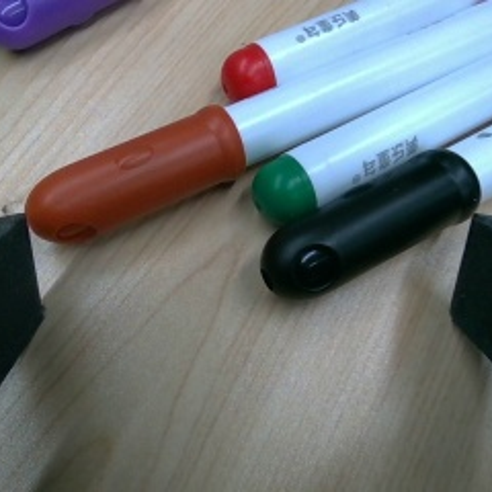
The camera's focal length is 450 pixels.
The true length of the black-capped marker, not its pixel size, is 4.8 centimetres.
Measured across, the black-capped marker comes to 1.5 centimetres.
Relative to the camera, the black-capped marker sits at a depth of 8.6 centimetres.
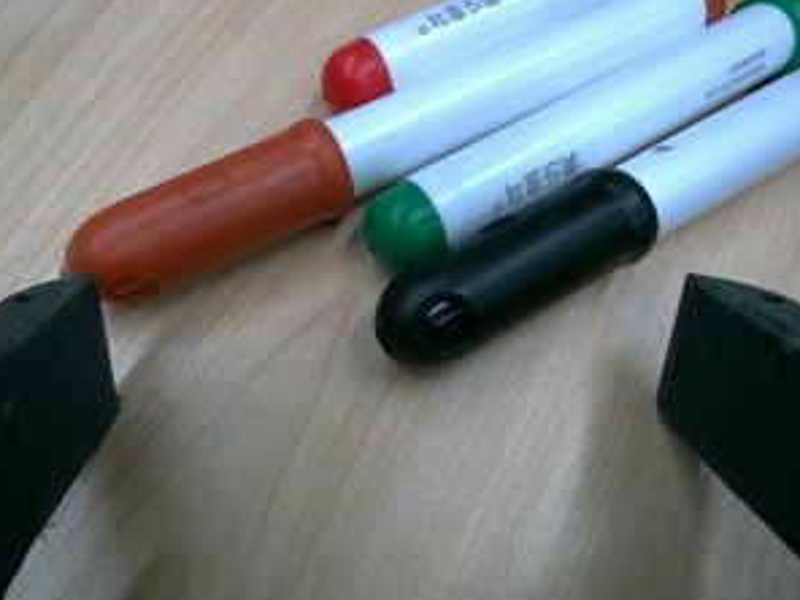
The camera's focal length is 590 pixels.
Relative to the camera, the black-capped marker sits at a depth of 8.8 centimetres.
